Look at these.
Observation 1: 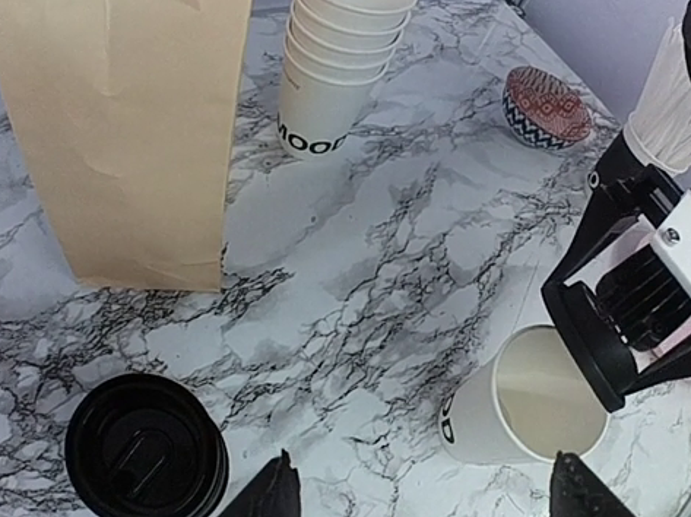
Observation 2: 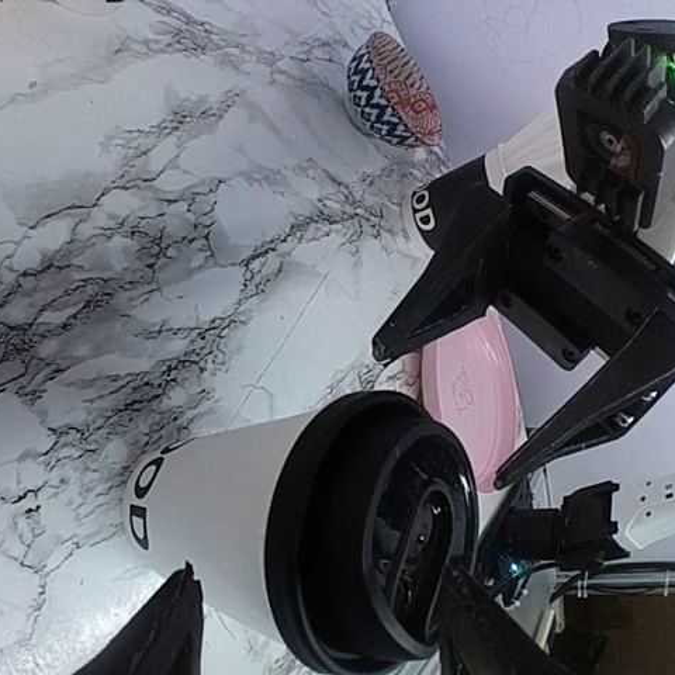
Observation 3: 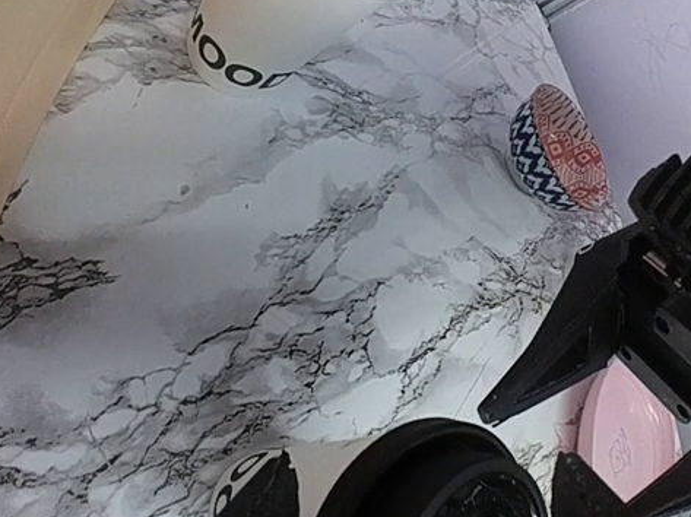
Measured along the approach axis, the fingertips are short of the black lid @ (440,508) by 0.6 centimeters.
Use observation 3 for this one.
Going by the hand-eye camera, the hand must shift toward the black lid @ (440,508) down.
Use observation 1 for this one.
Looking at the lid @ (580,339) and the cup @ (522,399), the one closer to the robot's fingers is the lid.
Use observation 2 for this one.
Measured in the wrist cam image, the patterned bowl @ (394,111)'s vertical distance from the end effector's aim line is 11.4 centimeters up.
